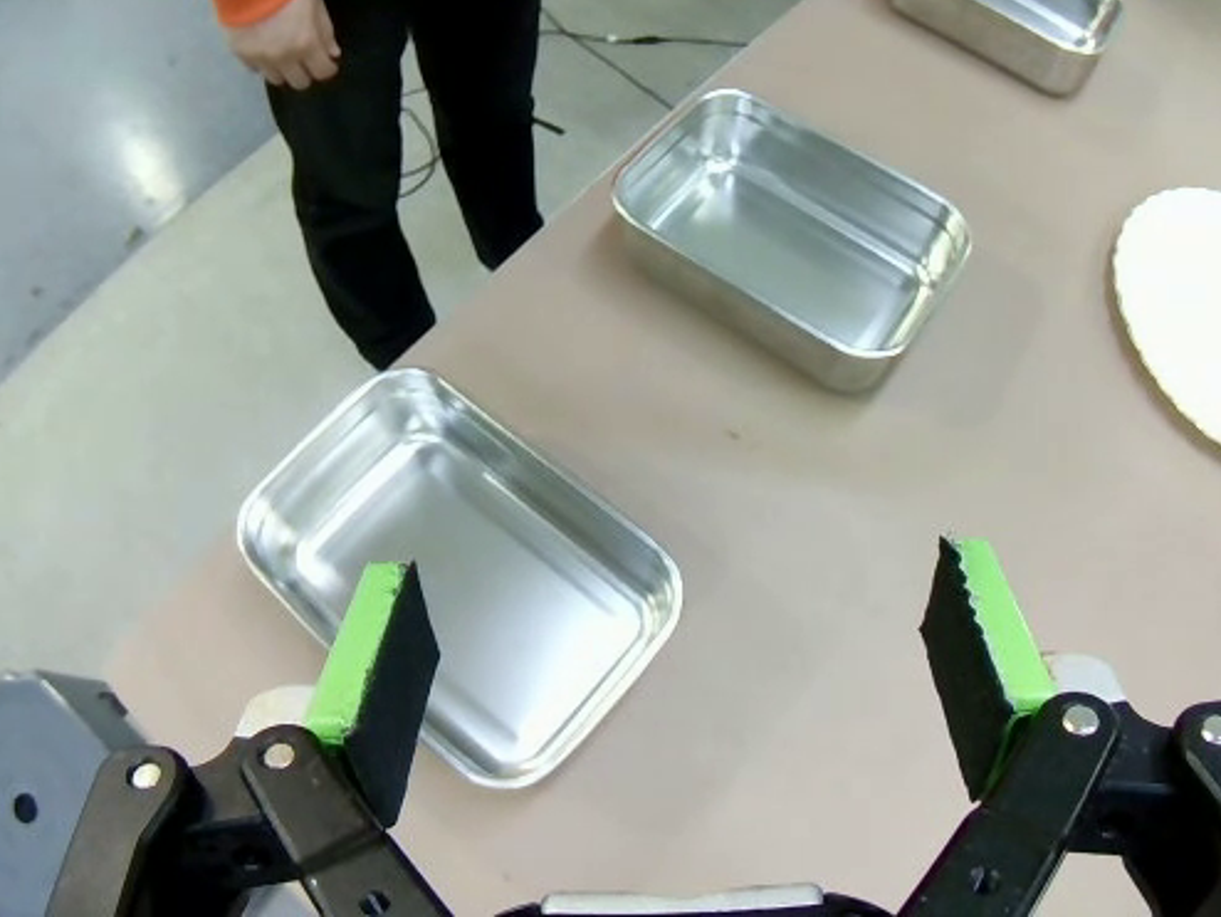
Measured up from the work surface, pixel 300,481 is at 41mm.
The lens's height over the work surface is 424mm.
